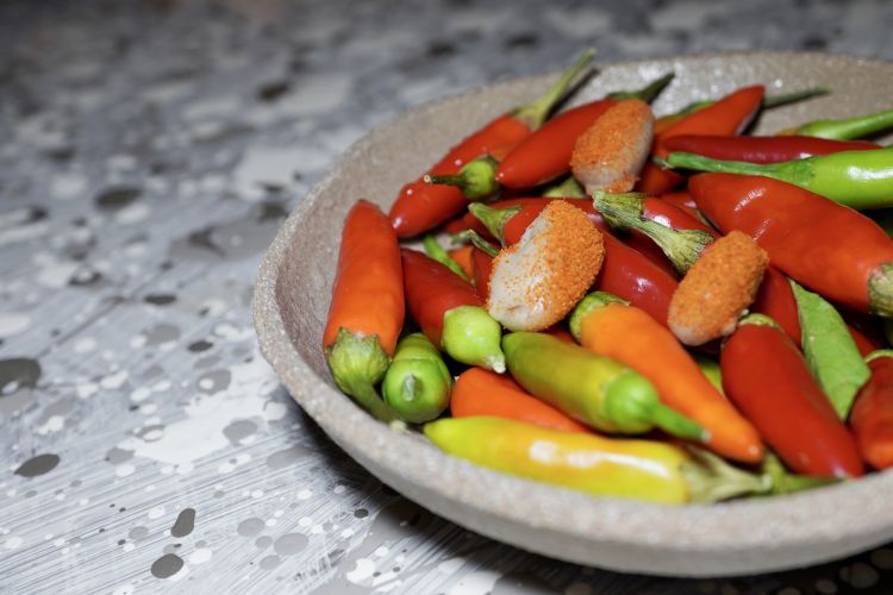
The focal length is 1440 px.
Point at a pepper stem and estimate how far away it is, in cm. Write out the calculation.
Position in the image: (657, 232)
Edges: (593, 195), (699, 255)
Span in the image = √((699 - 593)² + (255 - 195)²) = 122 px
True span ≈ 2.3 cm
Depth = focal length · true span / span in the image = 1440 · 2.3 / 122 = 27.1 cm
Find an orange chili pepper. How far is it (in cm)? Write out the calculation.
Position in the image: (366, 306)
Edges: (361, 404), (368, 201)
Span in the image = √((368 - 361)² + (404 - 201)²) = 203 px
True span ≈ 3.9 cm
Depth = focal length · true span / span in the image = 1440 · 3.9 / 203 = 27.7 cm
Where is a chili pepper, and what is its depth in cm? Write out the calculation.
Position in the image: (593, 462)
Edges: (424, 431), (769, 490)
Span in the image = √((769 - 424)² + (490 - 431)²) = 350 px
True span ≈ 5.8 cm
Depth = focal length · true span / span in the image = 1440 · 5.8 / 350 = 23.9 cm
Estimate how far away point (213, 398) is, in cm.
33.0
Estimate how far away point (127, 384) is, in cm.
33.8
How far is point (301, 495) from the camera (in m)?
0.293
